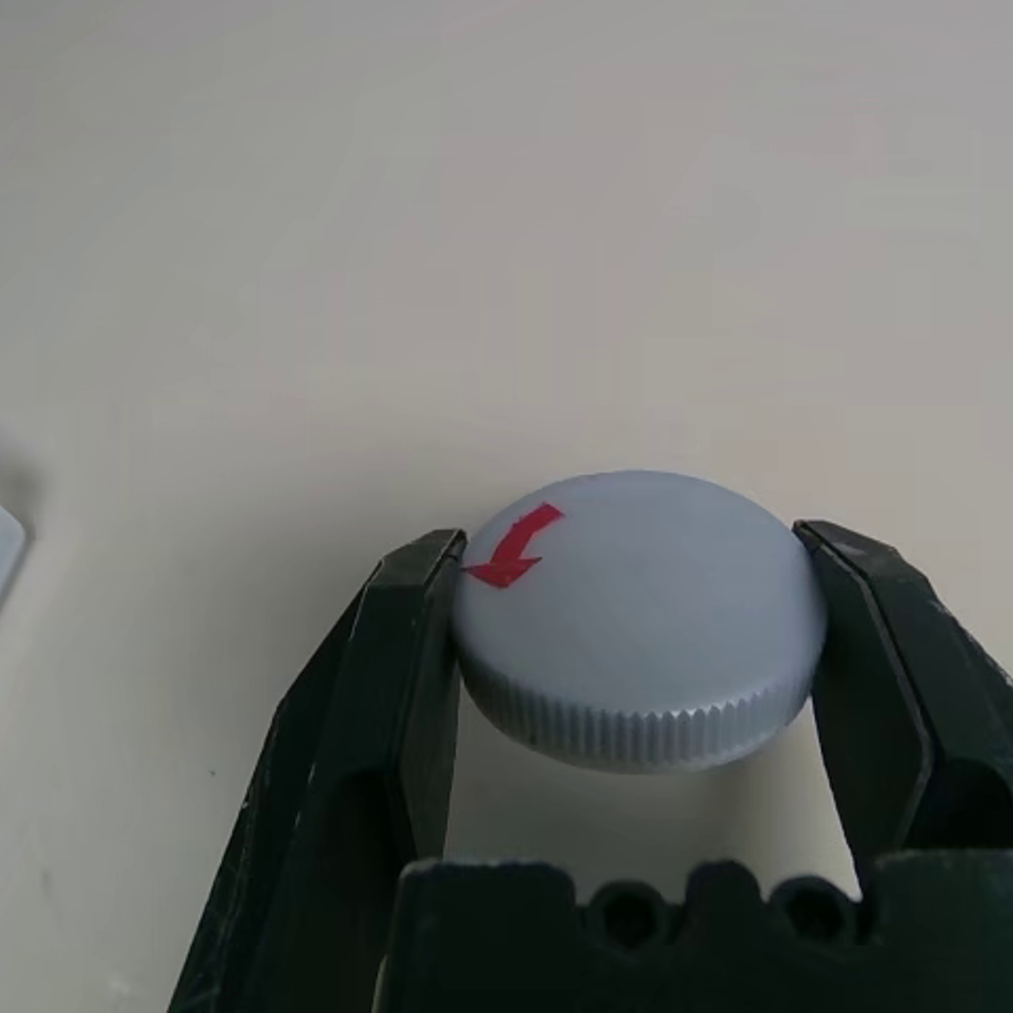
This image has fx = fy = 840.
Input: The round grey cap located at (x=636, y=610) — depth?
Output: It's roughly 0.103 meters from the lens.
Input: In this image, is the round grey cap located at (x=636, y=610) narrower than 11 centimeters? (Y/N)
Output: Y
